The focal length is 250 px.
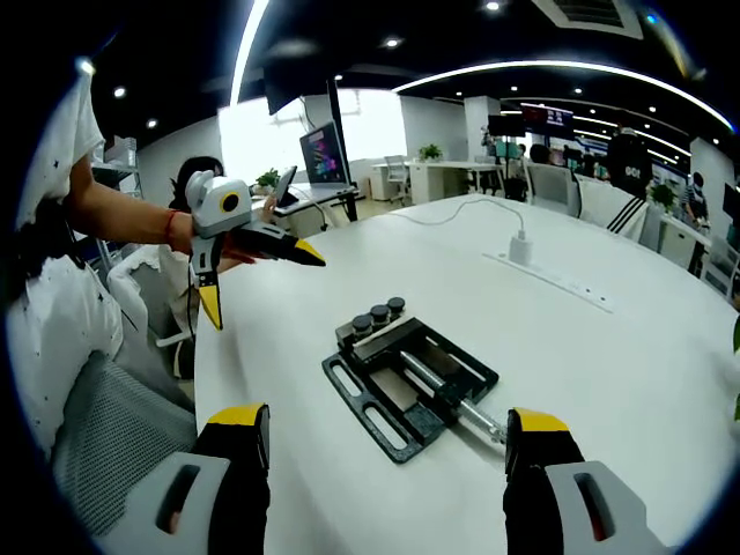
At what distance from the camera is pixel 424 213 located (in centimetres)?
79.3

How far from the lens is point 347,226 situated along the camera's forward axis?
76.1 centimetres

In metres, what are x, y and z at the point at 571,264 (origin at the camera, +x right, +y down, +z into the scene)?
(0.416, -0.063, 0.417)

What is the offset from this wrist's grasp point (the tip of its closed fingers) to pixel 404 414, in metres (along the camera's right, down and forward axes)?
(0.015, 0.043, 0.067)

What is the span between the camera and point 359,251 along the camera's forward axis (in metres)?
0.566

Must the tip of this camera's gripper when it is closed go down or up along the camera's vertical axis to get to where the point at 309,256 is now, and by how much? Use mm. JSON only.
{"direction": "up", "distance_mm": 110}

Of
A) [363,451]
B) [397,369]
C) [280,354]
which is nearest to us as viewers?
[363,451]

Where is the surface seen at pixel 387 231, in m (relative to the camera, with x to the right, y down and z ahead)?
(0.018, -0.168, 0.661)

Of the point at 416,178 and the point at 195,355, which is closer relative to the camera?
the point at 195,355

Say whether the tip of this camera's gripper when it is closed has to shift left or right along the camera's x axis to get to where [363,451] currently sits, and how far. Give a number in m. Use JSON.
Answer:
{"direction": "left", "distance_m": 0.020}

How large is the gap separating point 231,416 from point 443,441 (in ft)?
0.562

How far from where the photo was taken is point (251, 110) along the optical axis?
2802 mm

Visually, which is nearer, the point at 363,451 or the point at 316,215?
the point at 363,451

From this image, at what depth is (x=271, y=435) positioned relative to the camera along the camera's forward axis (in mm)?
200

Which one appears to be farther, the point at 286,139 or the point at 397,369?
the point at 286,139

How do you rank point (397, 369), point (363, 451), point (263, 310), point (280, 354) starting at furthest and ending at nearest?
point (263, 310) > point (280, 354) > point (397, 369) > point (363, 451)

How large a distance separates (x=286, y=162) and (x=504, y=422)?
445.9cm

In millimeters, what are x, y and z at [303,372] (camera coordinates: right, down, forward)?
(-93, 96, 272)

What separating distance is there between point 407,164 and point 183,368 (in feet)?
12.374

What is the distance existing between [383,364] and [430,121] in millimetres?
5753

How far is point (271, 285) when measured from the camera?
18.79 inches

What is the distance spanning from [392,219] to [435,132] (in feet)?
16.990

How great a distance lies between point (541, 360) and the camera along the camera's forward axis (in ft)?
0.785

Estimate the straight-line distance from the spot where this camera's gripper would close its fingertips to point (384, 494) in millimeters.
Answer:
103

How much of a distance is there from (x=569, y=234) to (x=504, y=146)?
3.147m

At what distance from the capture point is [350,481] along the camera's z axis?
0.160 metres

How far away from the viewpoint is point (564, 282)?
364 mm
